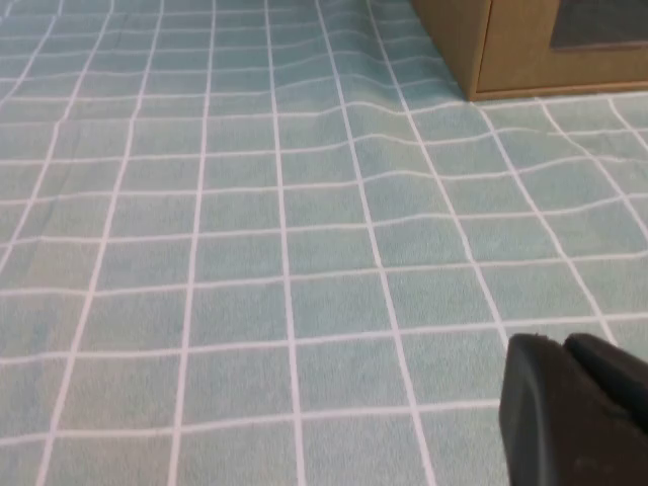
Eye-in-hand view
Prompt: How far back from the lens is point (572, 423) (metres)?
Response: 0.083 m

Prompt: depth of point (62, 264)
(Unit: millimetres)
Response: 307 mm

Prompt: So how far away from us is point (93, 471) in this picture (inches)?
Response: 8.9 in

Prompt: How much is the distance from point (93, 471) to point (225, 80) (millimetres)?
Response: 304 mm

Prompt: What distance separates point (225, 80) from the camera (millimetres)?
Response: 450 mm

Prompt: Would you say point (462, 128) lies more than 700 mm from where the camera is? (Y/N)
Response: N

